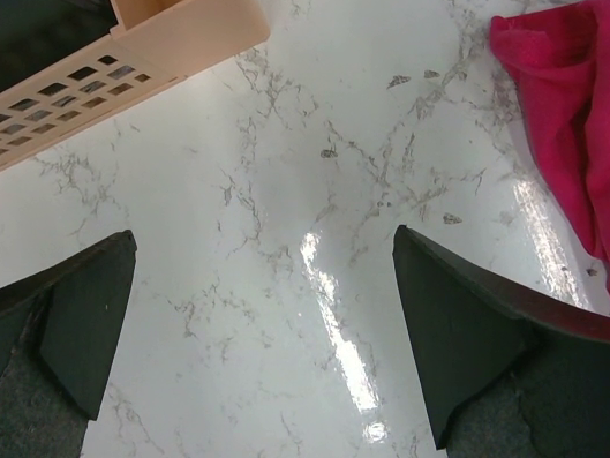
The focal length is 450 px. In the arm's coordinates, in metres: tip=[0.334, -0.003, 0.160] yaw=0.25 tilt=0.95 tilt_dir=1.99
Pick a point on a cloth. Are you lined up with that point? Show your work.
Cloth: at (564, 55)
Where the gripper would land if lowered straight down: (318, 225)
Error right in the picture ≈ 0.141 m
Error up in the picture ≈ 0.094 m
Picture right, in the arm's axes = (cos(yaw), sin(yaw)) = (cos(0.25), sin(0.25)) = (0.969, 0.247)
Picture up, in the arm's axes = (-sin(yaw), cos(yaw)) = (-0.247, 0.969)
Move = error right × picture right + error up × picture up = 0.141 × (0.969, 0.247) + 0.094 × (-0.247, 0.969) = (0.113, 0.126) m
Goal = tip + move = (0.334, -0.003) + (0.113, 0.126) = (0.447, 0.123) m
Distance to move = √(0.113² + 0.126²) = 0.169 m
Lined up (within 0.02 m)? 0.169 ≥ 0.02, so no
